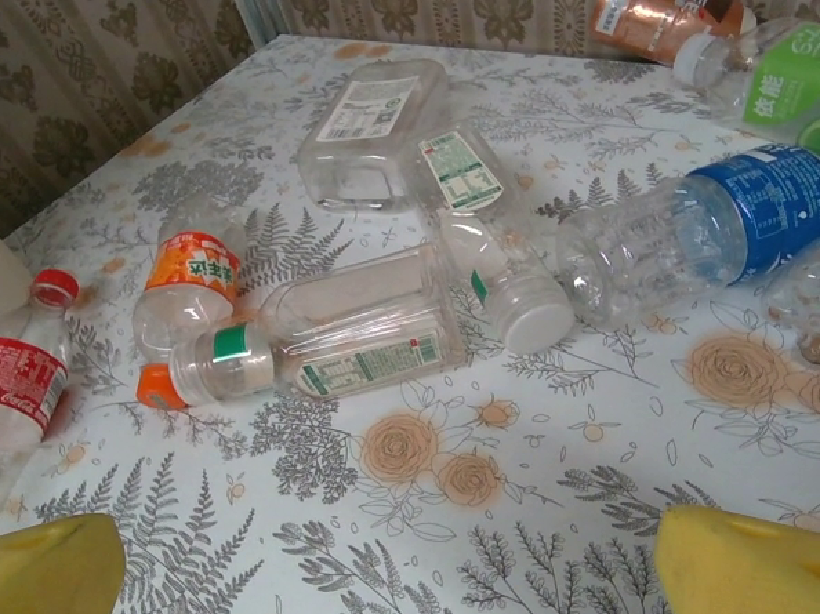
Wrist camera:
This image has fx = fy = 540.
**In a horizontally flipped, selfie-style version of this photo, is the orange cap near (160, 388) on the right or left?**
right

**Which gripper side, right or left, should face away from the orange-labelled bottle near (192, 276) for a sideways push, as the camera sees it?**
right

